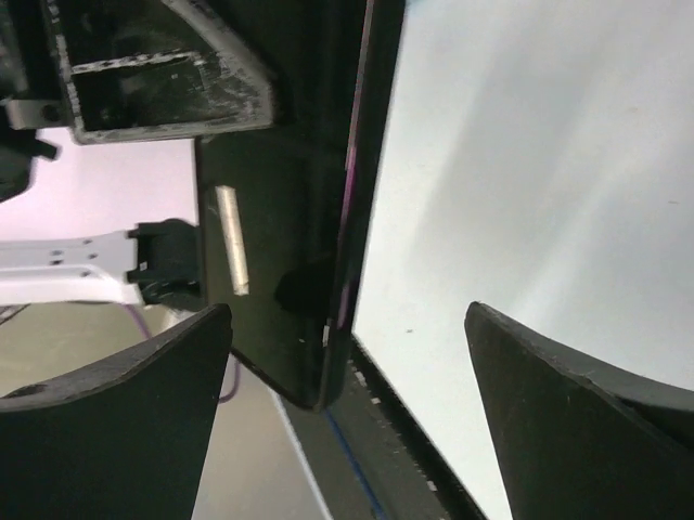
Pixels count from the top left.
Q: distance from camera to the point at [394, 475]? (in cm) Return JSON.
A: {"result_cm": 31.9}
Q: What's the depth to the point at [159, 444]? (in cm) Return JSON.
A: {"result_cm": 9.4}
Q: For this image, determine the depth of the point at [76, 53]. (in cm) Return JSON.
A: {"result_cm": 14.6}
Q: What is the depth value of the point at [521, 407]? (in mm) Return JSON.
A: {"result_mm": 101}
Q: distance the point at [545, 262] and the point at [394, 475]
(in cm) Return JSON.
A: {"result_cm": 19.5}
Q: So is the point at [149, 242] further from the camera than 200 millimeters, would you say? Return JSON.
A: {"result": true}
